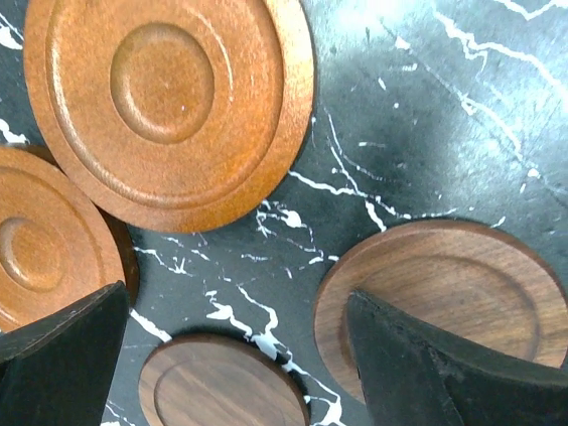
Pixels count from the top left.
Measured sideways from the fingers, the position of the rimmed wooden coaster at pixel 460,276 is 8.0cm to the right.
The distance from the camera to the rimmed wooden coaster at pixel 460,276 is 13.8cm.
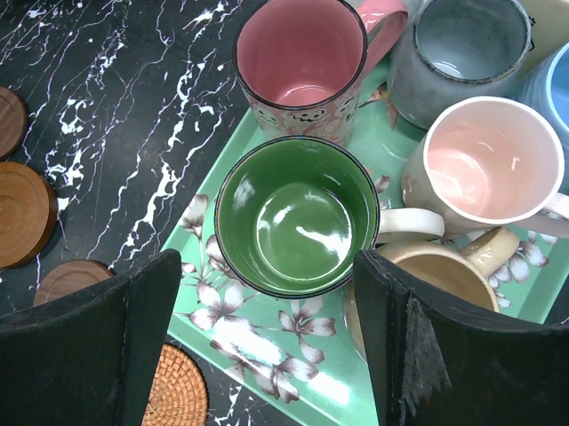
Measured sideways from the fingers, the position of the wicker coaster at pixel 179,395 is 8.7cm to the left.
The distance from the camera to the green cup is 31.5cm.
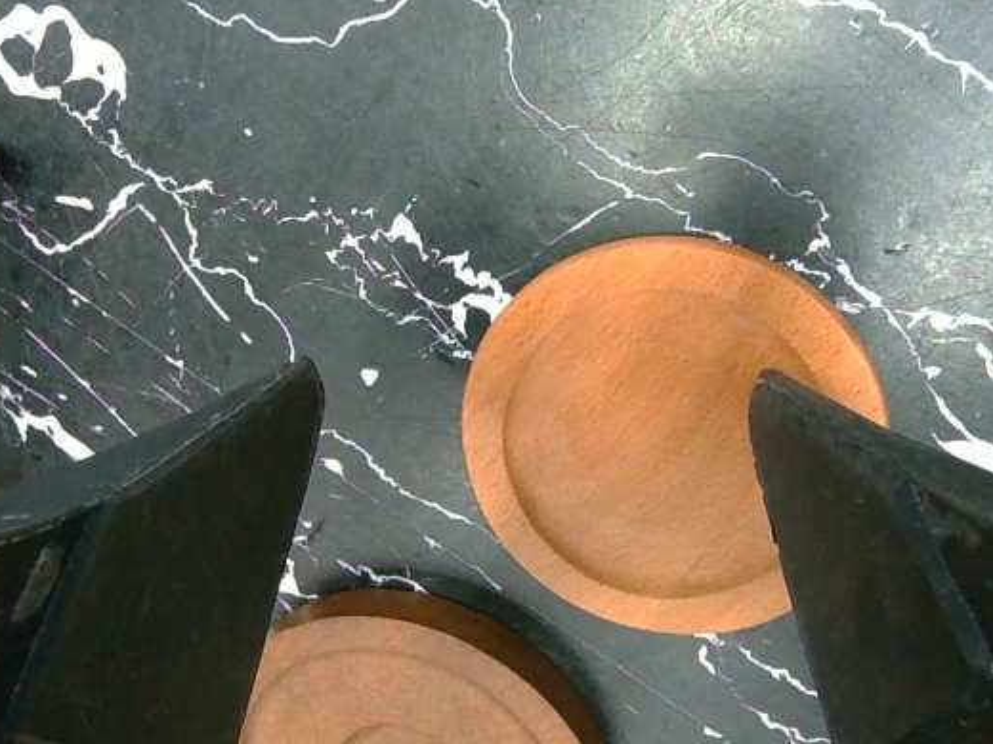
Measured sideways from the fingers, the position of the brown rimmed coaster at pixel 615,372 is 1.8cm to the right.
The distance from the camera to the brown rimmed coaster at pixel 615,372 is 15.8cm.
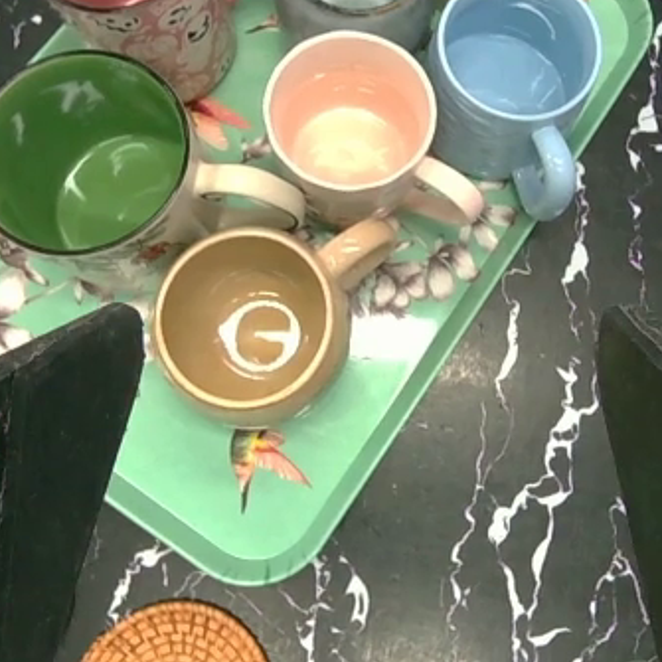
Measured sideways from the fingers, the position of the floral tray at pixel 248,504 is 8.1cm to the left.
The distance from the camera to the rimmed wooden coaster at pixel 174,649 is 41.0cm.
